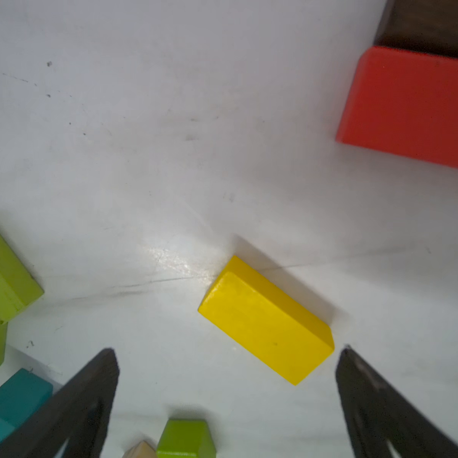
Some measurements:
The gripper's maximum opening is 0.02 metres. Is the yellow block at (284, 334) narrow enough to go between the fingers? Answer in JSON.
Answer:
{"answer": false}
Given the yellow block at (284, 334), is the teal cube at (21, 395) left or right of it in the image? Answer in JSON.
Answer:
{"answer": "left"}
So to get the teal cube at (21, 395) to the yellow block at (284, 334), are we moving it closer to the camera or farther from the camera? Answer in JSON.
Answer:
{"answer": "closer"}
